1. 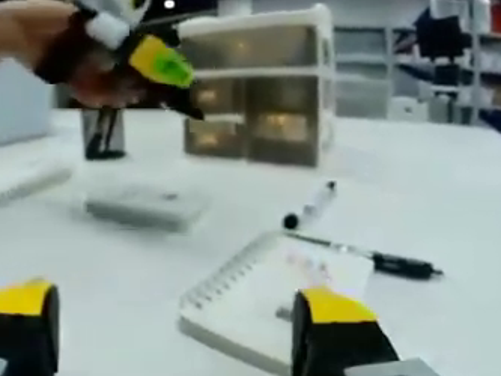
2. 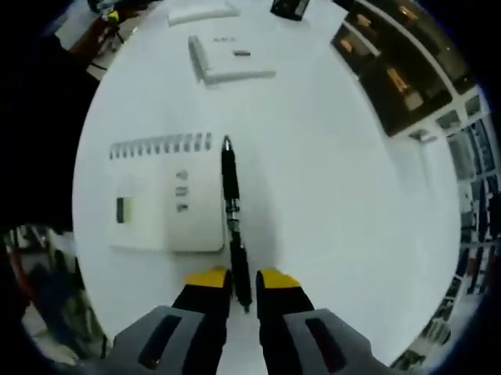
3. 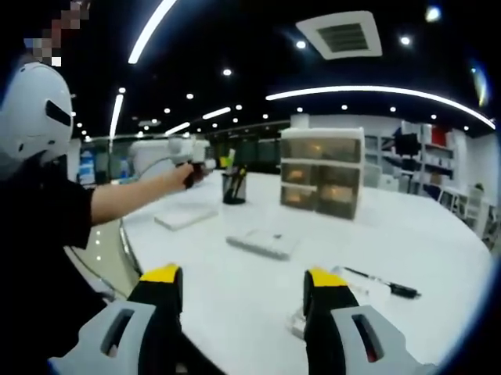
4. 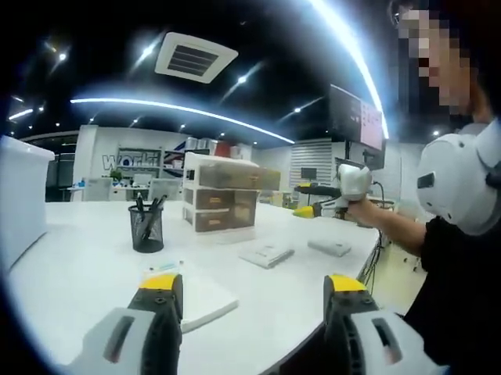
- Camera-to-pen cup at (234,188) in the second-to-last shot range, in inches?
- Approximately 20.7 inches
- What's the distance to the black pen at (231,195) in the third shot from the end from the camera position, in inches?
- Approximately 4.9 inches
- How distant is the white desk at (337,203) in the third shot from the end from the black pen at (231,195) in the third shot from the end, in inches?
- Approximately 3.9 inches
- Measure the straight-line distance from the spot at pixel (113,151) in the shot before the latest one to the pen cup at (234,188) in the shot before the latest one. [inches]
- Approximately 243.2 inches
